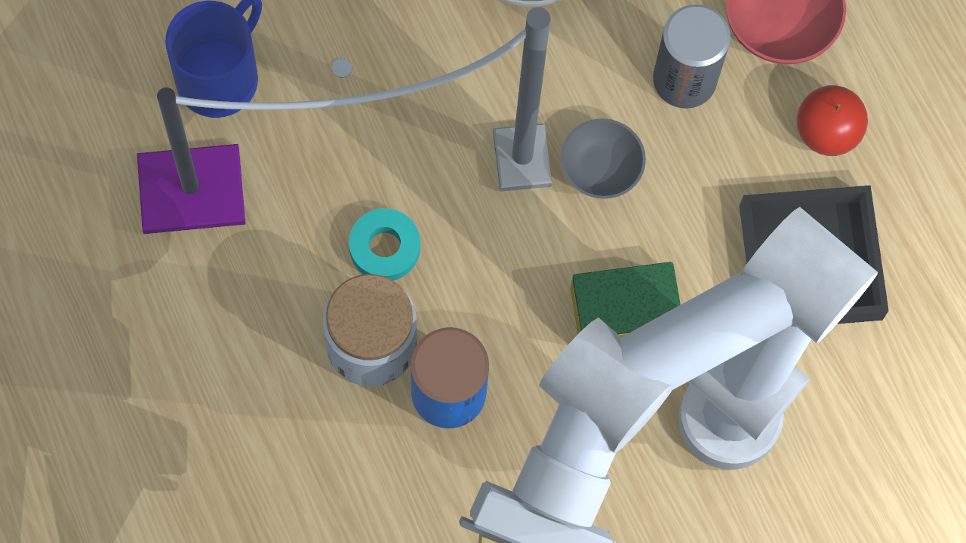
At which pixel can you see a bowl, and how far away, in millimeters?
[603,158], 2504 millimeters

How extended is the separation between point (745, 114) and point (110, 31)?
65.8 cm

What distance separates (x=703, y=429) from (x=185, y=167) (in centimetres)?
56.4

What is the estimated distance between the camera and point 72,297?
8.040ft

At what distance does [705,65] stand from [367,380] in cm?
45.2

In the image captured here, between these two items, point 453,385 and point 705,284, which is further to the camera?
point 705,284

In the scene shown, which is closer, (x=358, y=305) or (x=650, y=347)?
(x=650, y=347)

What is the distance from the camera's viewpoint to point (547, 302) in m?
2.46

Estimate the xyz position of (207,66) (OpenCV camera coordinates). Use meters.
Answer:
(-0.282, -0.210, 2.523)

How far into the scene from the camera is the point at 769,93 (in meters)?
2.53

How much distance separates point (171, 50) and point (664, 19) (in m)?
0.51

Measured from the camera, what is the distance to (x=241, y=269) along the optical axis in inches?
96.99

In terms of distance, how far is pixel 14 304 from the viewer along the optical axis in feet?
8.03

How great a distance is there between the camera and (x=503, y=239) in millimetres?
2480

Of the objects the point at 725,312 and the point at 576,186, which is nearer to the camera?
the point at 725,312

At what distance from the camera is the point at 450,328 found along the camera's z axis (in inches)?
92.09

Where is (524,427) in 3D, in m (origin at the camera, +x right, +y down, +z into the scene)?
(0.040, 0.154, 2.422)

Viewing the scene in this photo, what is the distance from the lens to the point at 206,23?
2.48 metres
